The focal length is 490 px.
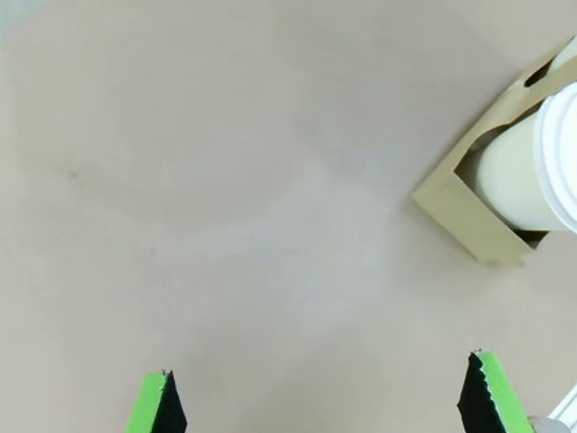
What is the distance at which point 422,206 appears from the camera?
393mm

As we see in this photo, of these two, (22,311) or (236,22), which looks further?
(236,22)

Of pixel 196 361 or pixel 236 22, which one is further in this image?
pixel 236 22

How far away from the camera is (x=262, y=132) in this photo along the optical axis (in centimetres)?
40.1

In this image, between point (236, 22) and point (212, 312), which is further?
point (236, 22)

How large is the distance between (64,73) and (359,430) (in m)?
0.398

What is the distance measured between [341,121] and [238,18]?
0.132 metres

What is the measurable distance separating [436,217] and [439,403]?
0.509ft

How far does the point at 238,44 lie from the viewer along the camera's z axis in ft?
1.350

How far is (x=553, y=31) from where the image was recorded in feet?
1.442

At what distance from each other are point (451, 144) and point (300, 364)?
0.226 meters

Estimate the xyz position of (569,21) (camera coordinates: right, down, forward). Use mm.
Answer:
(301, -217, 444)

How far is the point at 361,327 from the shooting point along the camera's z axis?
1.253 feet

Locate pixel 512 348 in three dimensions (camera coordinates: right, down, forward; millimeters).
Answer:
(195, 112, 388)

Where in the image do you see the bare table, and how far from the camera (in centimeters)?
(198,193), 39.0 centimeters

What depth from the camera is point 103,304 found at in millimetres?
371

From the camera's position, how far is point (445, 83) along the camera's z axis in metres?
0.419

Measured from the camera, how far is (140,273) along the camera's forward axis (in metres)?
0.377
